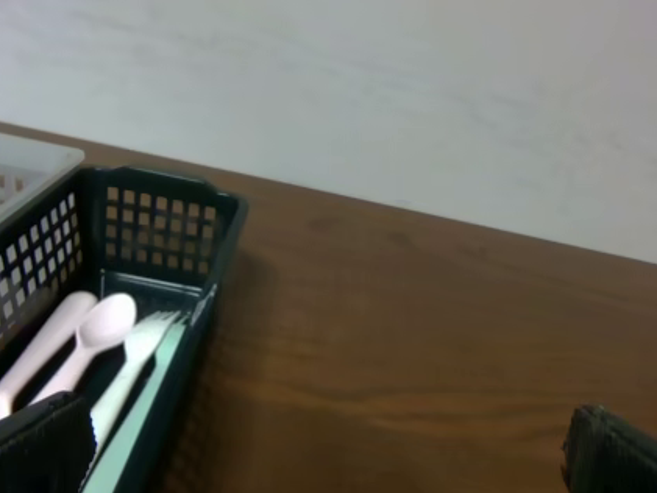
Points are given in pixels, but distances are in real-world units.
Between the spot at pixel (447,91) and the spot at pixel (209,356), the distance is 38.6 cm.
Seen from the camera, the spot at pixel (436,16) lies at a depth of 51.8 cm.
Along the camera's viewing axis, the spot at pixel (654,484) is 7.1 cm out.
